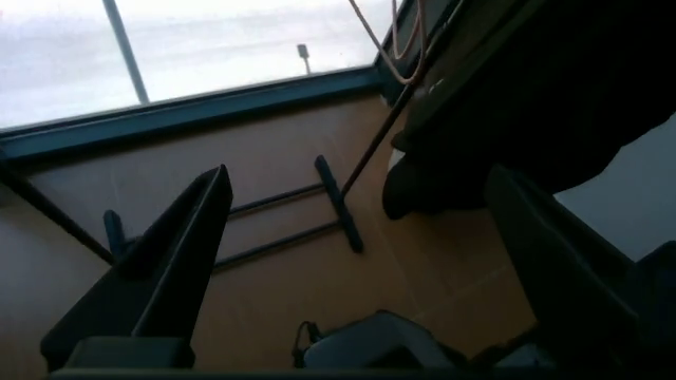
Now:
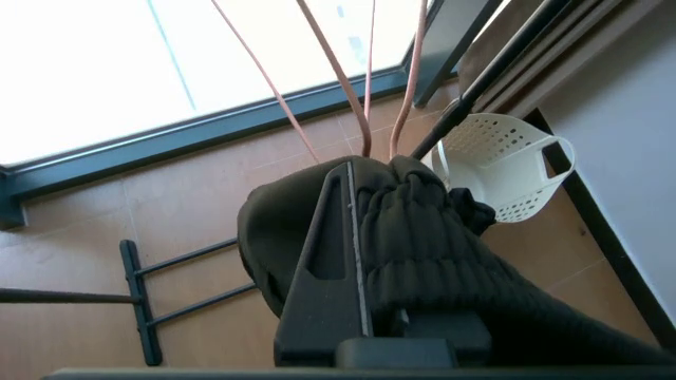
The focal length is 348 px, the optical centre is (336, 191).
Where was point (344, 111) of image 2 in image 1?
[327, 104]
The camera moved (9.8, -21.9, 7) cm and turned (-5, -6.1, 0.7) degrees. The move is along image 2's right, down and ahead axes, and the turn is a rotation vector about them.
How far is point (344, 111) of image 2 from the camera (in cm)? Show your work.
In image 1: (327, 104)
Lens distortion: small
With the camera's turn undone = (327, 104) rotated by (5, 6.1, -0.7) degrees = (363, 70)
Shift in y = 70 - 111 = -41 px
Pixels from centre = 70 - 191 = -121 px
Depth = (focal length × move down - pixels from centre × move ahead) / shift = (348 × (-21.9) - (-121) × 7) / (-41) = (-7621.2 - (-847)) / (-41) = -6774.2 / (-41) = 165.2 cm
